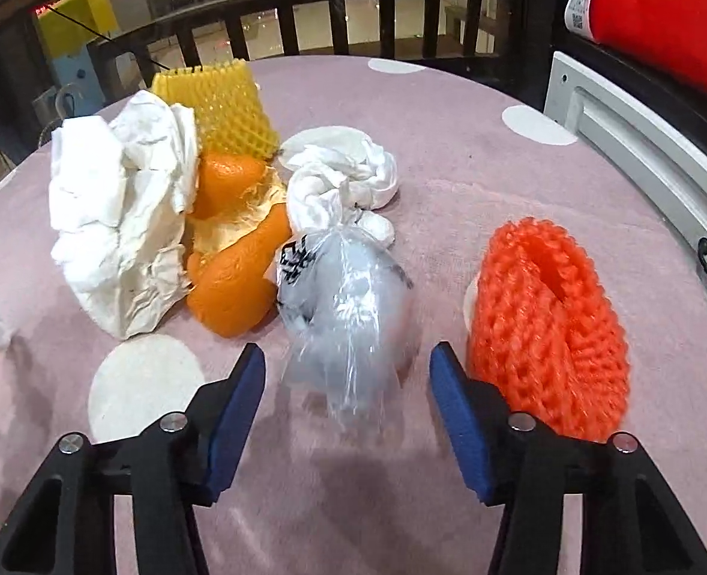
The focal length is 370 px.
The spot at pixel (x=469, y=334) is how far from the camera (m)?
Approximately 0.156 meters.
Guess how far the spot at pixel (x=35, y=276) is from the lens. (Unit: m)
Approximately 0.202 meters.
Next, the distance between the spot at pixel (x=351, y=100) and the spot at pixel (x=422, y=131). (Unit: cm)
Approximately 8.8 centimeters.
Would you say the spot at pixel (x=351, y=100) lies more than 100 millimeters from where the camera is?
Yes.
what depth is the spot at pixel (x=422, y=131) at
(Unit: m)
Approximately 0.264 meters.
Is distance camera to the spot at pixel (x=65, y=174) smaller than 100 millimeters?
No.
